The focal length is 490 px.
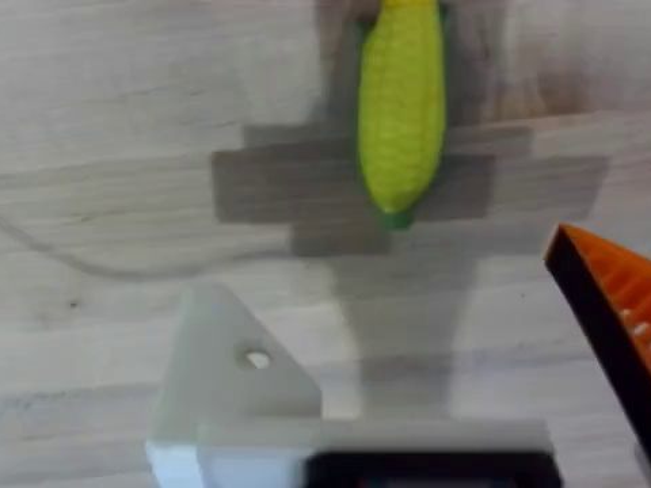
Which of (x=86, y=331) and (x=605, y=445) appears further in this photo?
(x=605, y=445)

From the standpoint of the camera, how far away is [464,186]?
227 mm

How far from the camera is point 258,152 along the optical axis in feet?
0.708

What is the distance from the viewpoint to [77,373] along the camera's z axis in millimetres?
264

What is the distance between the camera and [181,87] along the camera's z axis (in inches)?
7.97

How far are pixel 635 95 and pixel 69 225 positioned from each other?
0.256m

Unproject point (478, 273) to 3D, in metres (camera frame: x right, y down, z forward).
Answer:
(0.076, 0.015, 0.248)

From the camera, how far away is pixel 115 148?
21.2 centimetres

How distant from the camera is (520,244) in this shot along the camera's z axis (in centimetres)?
24.2

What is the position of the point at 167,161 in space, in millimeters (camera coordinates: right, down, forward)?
(-69, -36, 216)

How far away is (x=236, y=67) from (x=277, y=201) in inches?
2.36

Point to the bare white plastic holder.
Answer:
(233, 393)

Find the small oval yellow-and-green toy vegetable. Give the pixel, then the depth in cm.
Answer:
[402,109], 18.4 cm

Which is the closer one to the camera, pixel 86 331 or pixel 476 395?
pixel 86 331

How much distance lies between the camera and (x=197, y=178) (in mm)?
219

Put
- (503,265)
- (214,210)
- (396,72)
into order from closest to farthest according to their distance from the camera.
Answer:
(396,72) < (214,210) < (503,265)

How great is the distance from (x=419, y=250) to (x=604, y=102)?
101 mm

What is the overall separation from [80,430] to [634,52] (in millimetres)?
336

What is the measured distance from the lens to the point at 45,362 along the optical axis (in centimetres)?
26.0
